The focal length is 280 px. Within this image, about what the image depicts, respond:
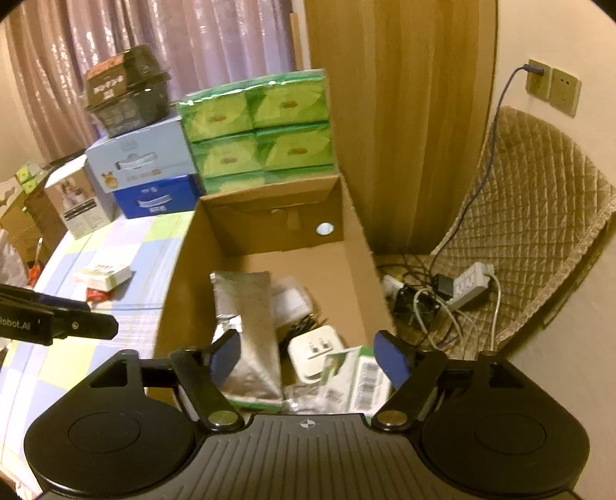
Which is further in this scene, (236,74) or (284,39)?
(236,74)

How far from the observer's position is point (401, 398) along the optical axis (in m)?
0.064

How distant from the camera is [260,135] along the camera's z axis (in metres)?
0.467

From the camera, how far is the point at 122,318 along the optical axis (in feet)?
1.396

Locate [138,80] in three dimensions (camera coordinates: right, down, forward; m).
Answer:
(-0.318, -0.348, 0.392)

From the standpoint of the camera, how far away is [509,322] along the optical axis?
543 mm

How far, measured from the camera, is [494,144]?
56.2 cm

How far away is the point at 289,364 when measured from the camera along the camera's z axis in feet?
1.124

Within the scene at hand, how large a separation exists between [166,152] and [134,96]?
14.1 cm

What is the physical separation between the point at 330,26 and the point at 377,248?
739 mm

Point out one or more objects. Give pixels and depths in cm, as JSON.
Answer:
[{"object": "quilted chair", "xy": [539, 215], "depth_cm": 45.2}, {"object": "white-green medicine box", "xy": [104, 277], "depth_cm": 42.7}, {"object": "power strip", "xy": [469, 285], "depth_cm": 64.7}, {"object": "white adapter", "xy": [315, 350], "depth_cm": 32.5}, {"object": "green-and-white carton", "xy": [354, 377], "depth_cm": 19.0}, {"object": "silver foil pouch", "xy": [246, 326], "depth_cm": 29.9}]

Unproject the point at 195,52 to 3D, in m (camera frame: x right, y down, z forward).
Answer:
(-0.569, -1.094, 1.098)

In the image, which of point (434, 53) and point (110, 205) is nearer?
point (434, 53)

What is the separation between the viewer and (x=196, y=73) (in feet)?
3.928

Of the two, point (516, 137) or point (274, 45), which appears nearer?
point (516, 137)

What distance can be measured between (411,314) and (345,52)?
663mm

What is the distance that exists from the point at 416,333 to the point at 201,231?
569 millimetres

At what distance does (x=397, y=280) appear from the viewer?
2.428 feet
